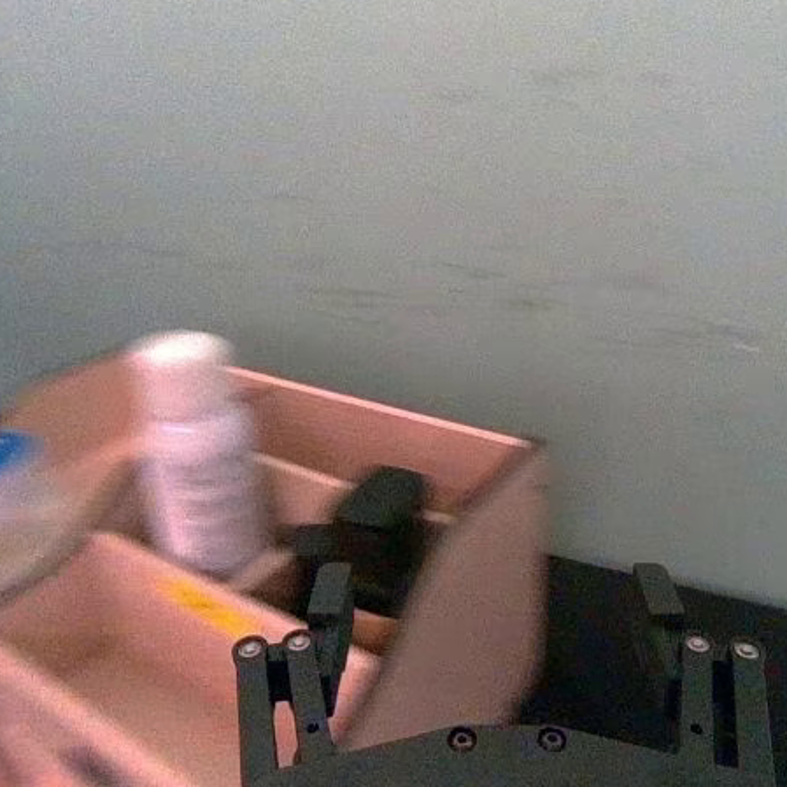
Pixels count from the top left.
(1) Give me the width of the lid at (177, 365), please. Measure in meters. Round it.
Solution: 0.03 m
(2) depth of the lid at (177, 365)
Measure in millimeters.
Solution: 263 mm
